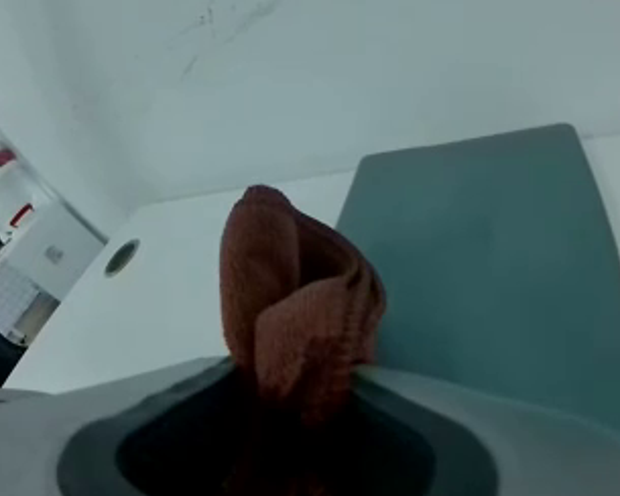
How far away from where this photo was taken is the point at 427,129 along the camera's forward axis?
0.704ft

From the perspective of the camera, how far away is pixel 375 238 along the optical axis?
0.622 ft

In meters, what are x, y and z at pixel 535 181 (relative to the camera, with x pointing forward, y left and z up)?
(0.153, -0.127, 0.034)

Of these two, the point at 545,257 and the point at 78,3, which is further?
the point at 78,3

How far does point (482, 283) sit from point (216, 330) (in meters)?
0.183

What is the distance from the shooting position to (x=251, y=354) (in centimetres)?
10.1

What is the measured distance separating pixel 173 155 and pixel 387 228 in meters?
0.324

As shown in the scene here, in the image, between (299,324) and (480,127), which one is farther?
(480,127)

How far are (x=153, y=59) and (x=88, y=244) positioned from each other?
41.90 inches

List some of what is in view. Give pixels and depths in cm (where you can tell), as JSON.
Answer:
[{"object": "cloth", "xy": [299, 289]}, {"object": "notebook", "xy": [492, 269], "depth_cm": 14.0}]

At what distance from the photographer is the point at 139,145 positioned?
39.9cm

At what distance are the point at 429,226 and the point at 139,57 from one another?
12.97 inches

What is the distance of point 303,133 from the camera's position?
0.266 meters

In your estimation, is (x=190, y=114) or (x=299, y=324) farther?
(x=190, y=114)

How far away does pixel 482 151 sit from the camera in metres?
0.187

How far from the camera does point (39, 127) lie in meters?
0.523

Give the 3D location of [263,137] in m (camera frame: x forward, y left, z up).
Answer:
(0.289, 0.045, 0.110)

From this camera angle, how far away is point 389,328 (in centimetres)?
15.0
